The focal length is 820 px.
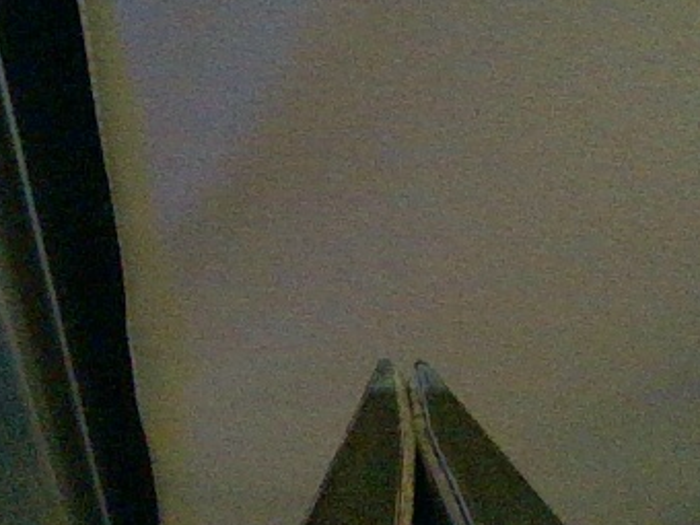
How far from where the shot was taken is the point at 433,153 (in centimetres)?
27.0

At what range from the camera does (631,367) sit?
0.328 meters

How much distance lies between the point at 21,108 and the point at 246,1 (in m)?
0.086

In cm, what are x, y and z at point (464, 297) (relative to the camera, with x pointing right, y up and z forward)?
(4.2, -1.2, 30.6)

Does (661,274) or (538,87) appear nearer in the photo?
(538,87)

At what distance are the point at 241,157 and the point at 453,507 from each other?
20.6cm

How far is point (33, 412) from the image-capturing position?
0.312m

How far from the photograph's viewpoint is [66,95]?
28.2 centimetres

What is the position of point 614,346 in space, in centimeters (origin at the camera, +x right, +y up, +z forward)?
(10.1, -3.2, 32.2)

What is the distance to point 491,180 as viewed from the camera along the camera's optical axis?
0.906 feet

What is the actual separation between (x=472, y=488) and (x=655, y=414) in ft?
0.951

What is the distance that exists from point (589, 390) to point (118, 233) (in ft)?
0.635

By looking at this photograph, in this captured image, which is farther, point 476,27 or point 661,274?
point 661,274

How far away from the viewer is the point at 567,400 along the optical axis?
1.106ft

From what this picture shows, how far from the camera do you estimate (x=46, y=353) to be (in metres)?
0.309

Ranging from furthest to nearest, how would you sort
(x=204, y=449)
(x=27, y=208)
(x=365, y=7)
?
(x=204, y=449) > (x=27, y=208) > (x=365, y=7)

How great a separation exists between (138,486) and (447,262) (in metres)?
0.201

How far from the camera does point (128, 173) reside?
0.914ft

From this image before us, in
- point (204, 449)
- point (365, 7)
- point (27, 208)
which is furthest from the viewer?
point (204, 449)

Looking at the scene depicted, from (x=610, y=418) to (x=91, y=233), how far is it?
0.221m

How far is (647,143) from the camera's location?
0.270 metres

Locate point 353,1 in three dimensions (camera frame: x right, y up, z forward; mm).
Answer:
(1, 78, 239)

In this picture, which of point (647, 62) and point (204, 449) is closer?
point (647, 62)
